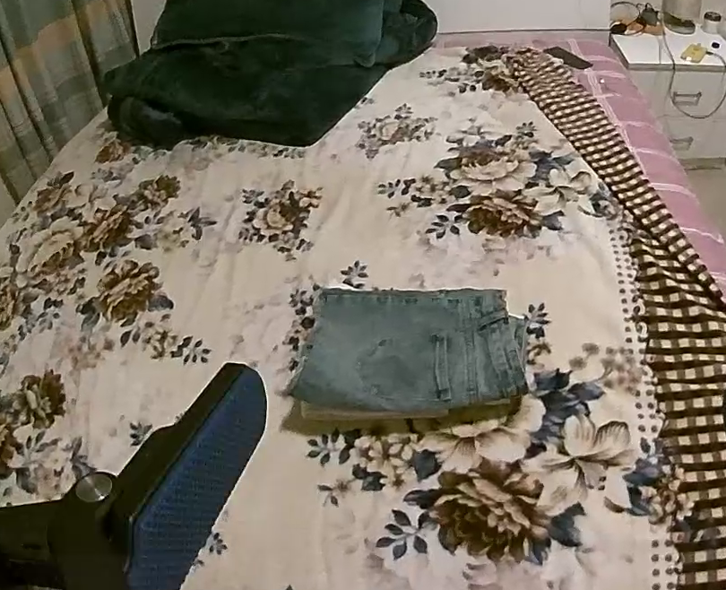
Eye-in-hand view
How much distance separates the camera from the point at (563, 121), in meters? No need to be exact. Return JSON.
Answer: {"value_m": 1.3}
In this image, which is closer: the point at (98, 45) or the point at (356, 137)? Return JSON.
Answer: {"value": "point at (356, 137)"}
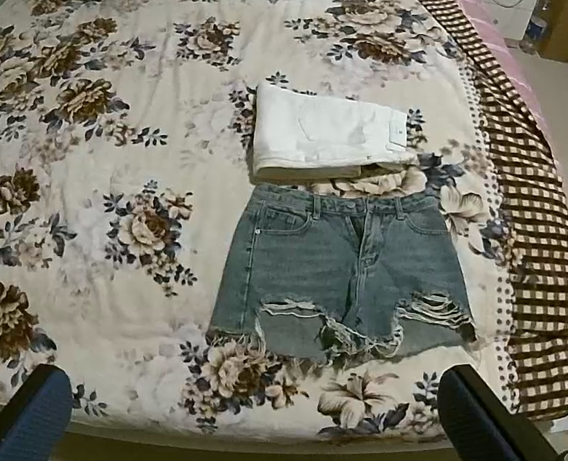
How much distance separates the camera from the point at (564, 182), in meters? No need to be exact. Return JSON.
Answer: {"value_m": 1.0}
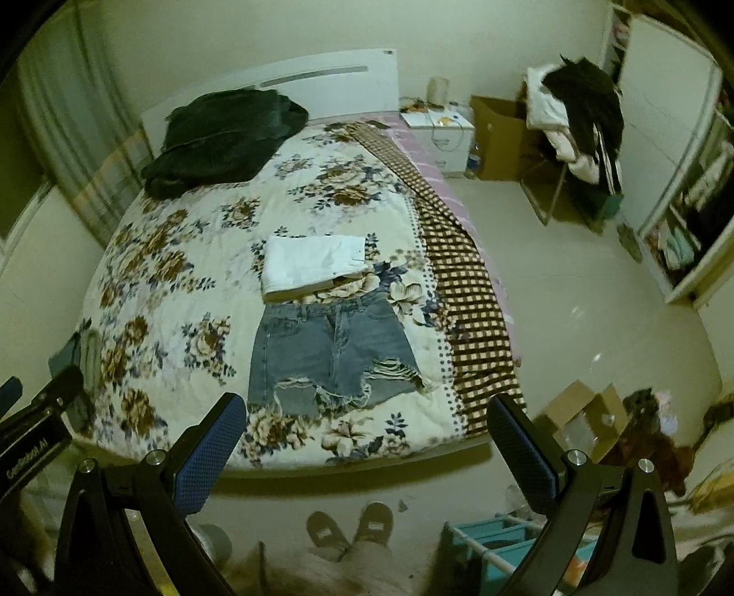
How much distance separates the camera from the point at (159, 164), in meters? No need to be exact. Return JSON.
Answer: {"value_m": 1.2}
